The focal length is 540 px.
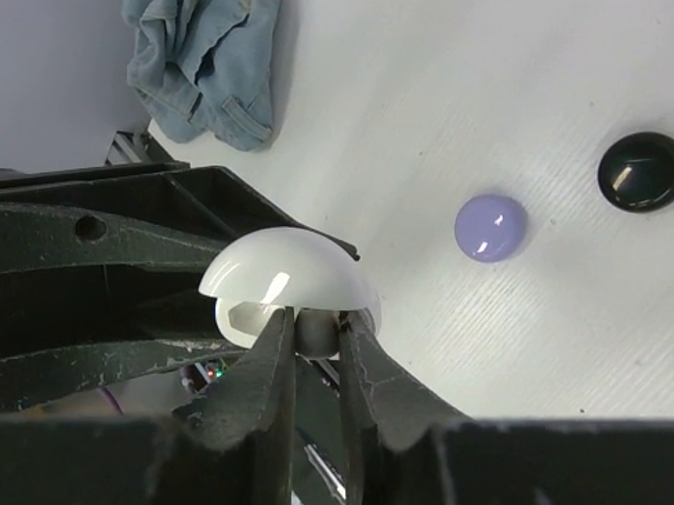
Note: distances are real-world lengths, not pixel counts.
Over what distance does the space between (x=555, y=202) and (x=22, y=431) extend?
0.381 m

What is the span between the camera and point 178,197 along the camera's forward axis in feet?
0.638

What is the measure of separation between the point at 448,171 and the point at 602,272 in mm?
133

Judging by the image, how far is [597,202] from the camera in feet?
1.167

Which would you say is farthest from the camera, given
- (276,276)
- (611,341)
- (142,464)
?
(611,341)

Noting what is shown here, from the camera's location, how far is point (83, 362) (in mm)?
170

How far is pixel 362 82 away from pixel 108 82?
13.90 inches

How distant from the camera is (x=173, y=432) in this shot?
0.109 ft

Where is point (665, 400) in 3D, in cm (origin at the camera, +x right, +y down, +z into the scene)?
(20.2, 9.2, 33.3)

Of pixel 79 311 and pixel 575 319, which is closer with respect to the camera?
pixel 79 311

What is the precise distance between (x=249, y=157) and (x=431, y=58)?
8.46 inches

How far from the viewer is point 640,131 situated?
34.0cm

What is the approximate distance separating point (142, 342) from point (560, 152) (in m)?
0.308

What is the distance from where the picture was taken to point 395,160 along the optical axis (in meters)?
0.449

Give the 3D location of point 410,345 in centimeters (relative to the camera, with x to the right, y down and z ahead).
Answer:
(6.0, 7.6, 44.2)

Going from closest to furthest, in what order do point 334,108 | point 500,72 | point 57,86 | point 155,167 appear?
point 155,167 < point 500,72 < point 334,108 < point 57,86

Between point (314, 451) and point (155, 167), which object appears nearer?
point (155, 167)

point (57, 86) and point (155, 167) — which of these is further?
point (57, 86)

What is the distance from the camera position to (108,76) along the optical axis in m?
0.642

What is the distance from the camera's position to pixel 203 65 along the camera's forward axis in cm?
51.7

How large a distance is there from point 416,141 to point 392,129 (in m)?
0.025

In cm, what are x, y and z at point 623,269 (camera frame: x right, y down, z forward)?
(18.3, 1.1, 34.6)

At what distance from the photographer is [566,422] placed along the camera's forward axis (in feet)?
0.112
